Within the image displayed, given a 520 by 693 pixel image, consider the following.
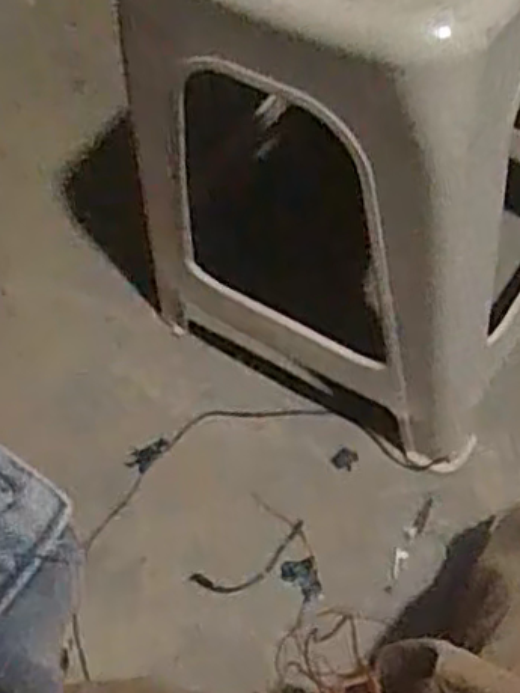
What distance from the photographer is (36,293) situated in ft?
3.502

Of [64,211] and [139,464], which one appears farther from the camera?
[64,211]

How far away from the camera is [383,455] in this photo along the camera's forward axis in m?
0.903

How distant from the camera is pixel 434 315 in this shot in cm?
77.1

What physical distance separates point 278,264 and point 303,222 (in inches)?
4.14

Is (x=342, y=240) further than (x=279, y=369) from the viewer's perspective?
Yes

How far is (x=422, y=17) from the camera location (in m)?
0.563

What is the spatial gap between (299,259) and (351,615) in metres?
0.612

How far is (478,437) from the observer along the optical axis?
0.897 metres

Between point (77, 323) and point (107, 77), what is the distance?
278 millimetres

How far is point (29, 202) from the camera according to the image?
3.654 ft

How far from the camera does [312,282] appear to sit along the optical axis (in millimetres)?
1376

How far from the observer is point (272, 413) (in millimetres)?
944

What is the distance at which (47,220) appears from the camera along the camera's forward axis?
1.100 m

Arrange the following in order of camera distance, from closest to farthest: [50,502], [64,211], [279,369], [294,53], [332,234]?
[50,502], [294,53], [279,369], [64,211], [332,234]

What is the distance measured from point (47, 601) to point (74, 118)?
3.009 ft

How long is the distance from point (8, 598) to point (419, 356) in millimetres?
595

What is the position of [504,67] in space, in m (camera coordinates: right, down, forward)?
(0.161, -0.184, 0.615)

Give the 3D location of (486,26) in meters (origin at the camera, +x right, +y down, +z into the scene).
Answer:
(0.138, -0.196, 0.573)

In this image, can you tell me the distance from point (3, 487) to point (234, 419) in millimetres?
684

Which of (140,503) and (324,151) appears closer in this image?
(140,503)

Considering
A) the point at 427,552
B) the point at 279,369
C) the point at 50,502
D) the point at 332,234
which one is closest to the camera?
the point at 50,502

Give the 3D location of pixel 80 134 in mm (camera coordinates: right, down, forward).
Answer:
(-202, -241, 1096)
